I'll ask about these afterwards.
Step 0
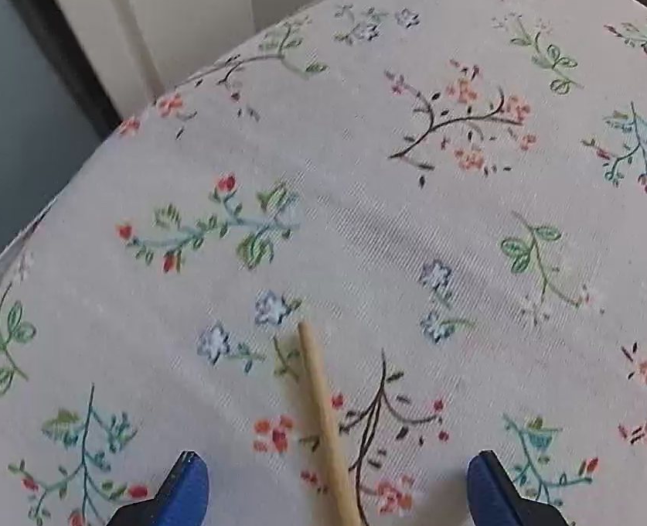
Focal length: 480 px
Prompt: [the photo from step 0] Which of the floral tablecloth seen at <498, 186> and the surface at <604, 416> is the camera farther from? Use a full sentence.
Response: Seen from the camera, of the floral tablecloth seen at <498, 186> and the surface at <604, 416> the further one is the floral tablecloth seen at <498, 186>.

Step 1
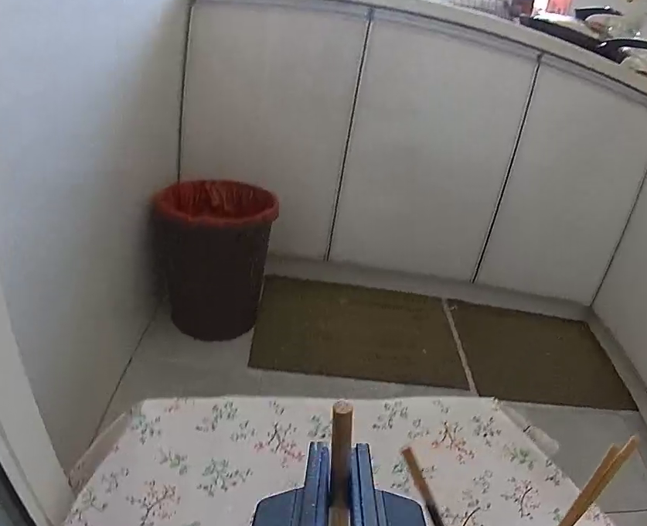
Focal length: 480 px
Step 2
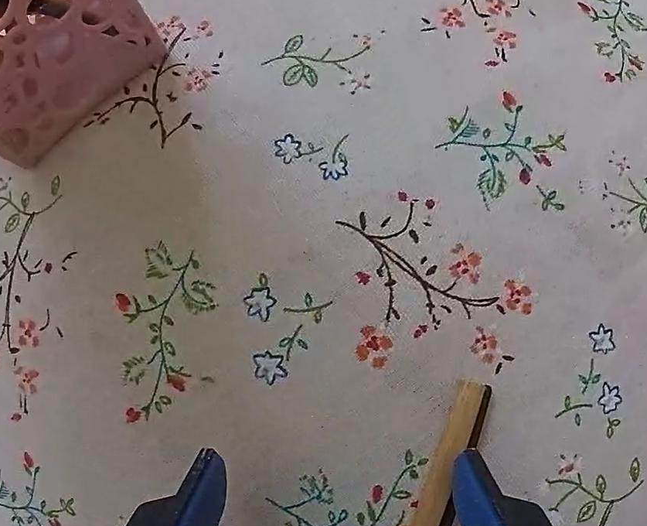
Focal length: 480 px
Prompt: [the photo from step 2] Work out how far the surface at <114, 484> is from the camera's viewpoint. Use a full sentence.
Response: The camera sees the surface at <114, 484> at a depth of 126 mm.

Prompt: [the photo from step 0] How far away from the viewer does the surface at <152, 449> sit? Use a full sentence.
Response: In camera coordinates, the surface at <152, 449> has a depth of 123 mm.

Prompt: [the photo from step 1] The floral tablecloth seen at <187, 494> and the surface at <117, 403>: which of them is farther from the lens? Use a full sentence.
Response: For the floral tablecloth seen at <187, 494> versus the surface at <117, 403>, the deeper object is the surface at <117, 403>.

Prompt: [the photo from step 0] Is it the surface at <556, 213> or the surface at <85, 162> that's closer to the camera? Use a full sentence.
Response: Of the surface at <556, 213> and the surface at <85, 162>, nearest the camera position is the surface at <556, 213>.

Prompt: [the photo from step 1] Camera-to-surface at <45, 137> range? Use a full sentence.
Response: The distance from the camera to the surface at <45, 137> is 521 mm.

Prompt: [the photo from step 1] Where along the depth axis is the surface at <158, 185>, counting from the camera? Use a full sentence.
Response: The distance from the camera to the surface at <158, 185> is 1008 mm.

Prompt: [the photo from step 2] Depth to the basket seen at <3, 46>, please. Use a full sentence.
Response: The z-distance from the camera to the basket seen at <3, 46> is 100 mm.

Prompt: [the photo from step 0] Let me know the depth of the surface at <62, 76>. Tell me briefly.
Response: The surface at <62, 76> sits 140 mm from the camera.

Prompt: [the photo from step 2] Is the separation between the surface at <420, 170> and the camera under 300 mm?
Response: yes

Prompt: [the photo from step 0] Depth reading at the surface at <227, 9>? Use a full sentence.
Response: From where the picture was taken, the surface at <227, 9> is about 167 mm away.

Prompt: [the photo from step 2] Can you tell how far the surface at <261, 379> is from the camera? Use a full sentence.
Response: The range from the camera to the surface at <261, 379> is 130 mm.

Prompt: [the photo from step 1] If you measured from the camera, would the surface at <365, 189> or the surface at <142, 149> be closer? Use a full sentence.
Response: Measured from the camera, the closer of the surface at <365, 189> and the surface at <142, 149> is the surface at <142, 149>.

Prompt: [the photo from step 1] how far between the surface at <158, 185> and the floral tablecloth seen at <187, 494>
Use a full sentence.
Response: From the surface at <158, 185> to the floral tablecloth seen at <187, 494> it is 749 mm.

